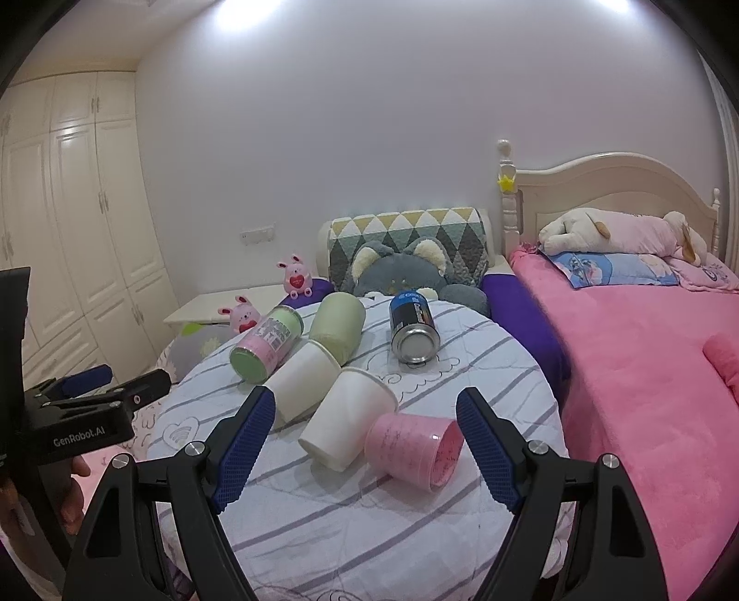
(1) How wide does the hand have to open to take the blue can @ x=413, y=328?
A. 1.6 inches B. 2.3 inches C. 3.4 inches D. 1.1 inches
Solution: B
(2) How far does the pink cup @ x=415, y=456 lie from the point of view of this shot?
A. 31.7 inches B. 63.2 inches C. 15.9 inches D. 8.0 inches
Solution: D
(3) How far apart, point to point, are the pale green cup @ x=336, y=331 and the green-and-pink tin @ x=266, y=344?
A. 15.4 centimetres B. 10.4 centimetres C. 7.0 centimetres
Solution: B
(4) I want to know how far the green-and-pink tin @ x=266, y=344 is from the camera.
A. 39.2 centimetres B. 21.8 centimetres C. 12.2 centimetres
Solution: A
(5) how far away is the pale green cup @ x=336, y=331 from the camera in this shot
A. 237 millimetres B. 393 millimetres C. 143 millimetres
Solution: B
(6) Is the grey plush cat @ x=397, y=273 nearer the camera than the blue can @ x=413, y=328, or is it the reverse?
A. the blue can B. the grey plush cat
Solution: A
